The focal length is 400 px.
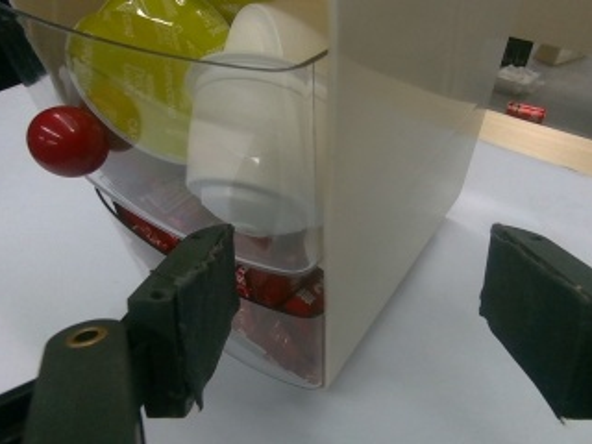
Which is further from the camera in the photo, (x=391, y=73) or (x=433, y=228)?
(x=433, y=228)

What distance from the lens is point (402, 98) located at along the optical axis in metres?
0.111

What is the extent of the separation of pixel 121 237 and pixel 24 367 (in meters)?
0.090

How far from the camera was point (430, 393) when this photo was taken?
189 mm

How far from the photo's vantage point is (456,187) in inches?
9.12

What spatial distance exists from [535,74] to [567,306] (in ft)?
7.206

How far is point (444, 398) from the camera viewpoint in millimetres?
187

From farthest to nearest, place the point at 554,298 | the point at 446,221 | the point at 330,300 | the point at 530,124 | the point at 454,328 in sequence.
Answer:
1. the point at 530,124
2. the point at 446,221
3. the point at 454,328
4. the point at 330,300
5. the point at 554,298

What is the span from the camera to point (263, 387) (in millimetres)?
196

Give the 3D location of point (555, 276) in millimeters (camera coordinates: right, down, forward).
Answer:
(49, 10, 72)

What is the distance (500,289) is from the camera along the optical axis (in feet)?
0.292

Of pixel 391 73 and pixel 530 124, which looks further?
pixel 530 124

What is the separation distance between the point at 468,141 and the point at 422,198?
0.058 metres

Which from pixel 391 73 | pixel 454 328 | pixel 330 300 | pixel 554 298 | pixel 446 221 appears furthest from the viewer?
pixel 446 221

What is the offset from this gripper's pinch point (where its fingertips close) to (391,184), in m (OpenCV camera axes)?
(0.015, -0.019, 0.021)

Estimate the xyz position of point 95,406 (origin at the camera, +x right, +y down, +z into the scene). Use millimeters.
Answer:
(-25, 23, 51)

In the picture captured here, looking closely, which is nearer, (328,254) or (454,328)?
(328,254)

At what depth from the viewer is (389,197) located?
0.448 feet

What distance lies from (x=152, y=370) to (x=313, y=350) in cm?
9.0

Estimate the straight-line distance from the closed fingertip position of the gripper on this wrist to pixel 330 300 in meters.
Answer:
0.026

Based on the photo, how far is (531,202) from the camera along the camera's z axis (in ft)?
0.912

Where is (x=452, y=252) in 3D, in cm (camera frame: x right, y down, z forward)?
(10.0, 1.9, 24.9)

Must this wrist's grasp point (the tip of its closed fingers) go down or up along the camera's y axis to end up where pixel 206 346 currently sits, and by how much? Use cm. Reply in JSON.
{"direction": "down", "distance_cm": 1.8}

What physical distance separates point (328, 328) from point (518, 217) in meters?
0.198

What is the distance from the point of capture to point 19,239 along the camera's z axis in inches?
10.92

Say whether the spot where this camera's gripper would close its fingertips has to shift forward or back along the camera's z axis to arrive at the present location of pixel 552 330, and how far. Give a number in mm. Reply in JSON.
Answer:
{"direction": "back", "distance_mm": 39}

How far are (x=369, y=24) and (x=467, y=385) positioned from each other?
0.579 ft
